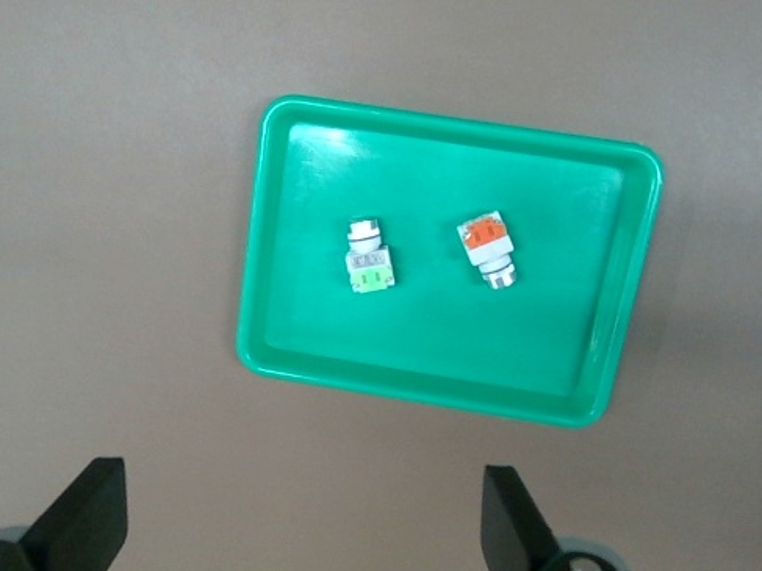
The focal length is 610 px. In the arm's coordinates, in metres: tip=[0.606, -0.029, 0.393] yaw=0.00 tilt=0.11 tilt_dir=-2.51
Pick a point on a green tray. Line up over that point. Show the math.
Green tray: pixel (528, 351)
Where the gripper would land: (368, 277)
Offset right in the picture ≈ 0.144 m
Offset up in the picture ≈ -0.075 m
Picture right, in the arm's axes = (cos(yaw), sin(yaw)) = (cos(0.00), sin(0.00)) = (1.000, 0.000)
Picture up, in the arm's axes = (-sin(yaw), cos(yaw)) = (0.000, 1.000)
Move = offset right × picture right + offset up × picture up = 0.144 × (1.000, 0.000) + (-0.075) × (0.000, 1.000) = (0.144, -0.075) m
Goal = tip + move = (0.606, -0.029) + (0.144, -0.075) = (0.750, -0.104) m
Distance to move = √(0.144² + (-0.075)²) = 0.162 m
Lined up already (within 0.02 m)? 0.162 ≥ 0.02, so no
